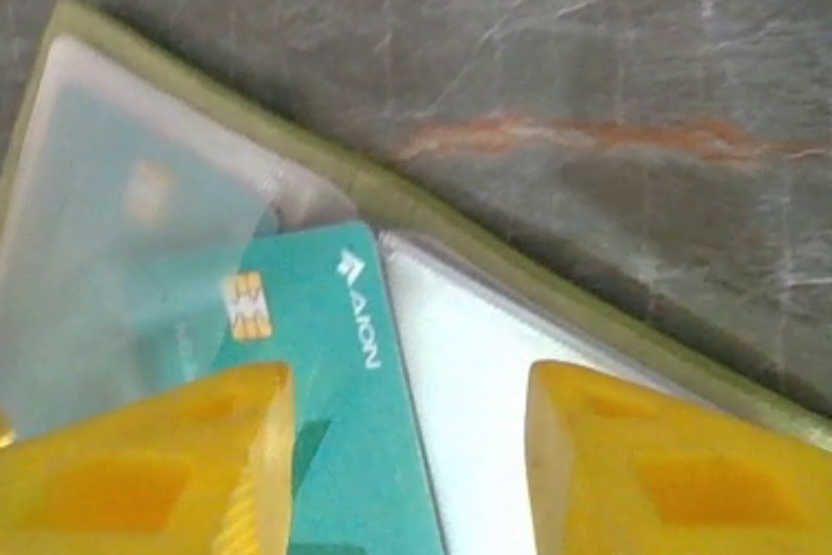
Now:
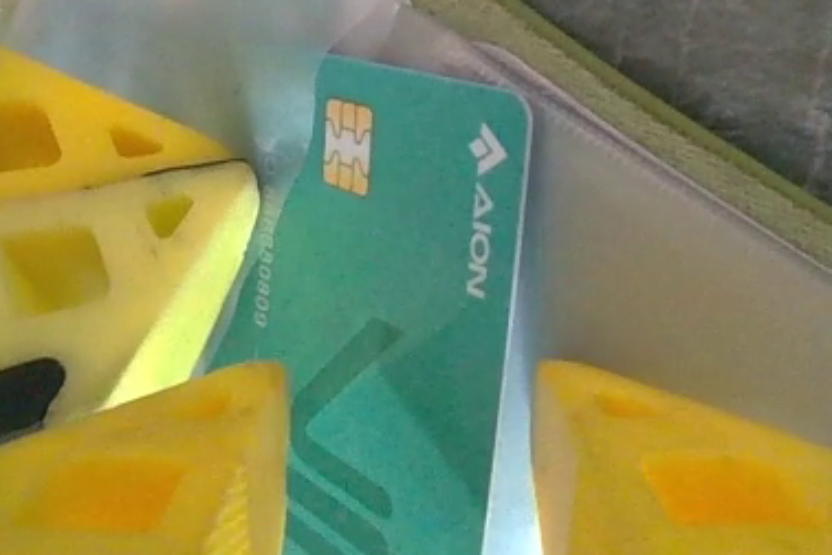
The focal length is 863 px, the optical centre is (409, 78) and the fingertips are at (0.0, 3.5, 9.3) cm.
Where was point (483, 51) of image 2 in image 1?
[403, 235]
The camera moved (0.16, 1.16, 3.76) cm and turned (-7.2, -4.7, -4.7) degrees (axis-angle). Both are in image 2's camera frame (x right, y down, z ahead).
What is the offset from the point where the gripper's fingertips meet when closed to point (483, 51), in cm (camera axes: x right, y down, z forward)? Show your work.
In image 1: (403, 235)
Lens distortion: small
Corrected for the turn = (403, 235) rotated by (7.2, 4.7, 4.7) degrees = (465, 127)
Disparity in y = 127 - 51 = 76 px
Pixels from centre = 127 - 78 = 49 px
Depth = (focal length * move down - pixels from centre * move ahead) / disparity = (863 * 1.16 - 49 * 3.76) / 76 = (1001.08 - 184.24) / 76 = 816.84 / 76 = 10.7 cm
Right of the camera = (x - centre x) * depth / focal length = (483 - 409) * 10.7 / 863 = 0.9 cm
Down from the camera = (y - centre y) * depth / focal length = (51 - 78) * 10.7 / 863 = -0.3 cm
Offset = (right, down, depth) - fingertips = (0.9, -0.3, 10.7) - (0.0, 3.5, 9.3) = (0.9, -3.8, 1.4) cm
Would closing now pinch that exact spot? no
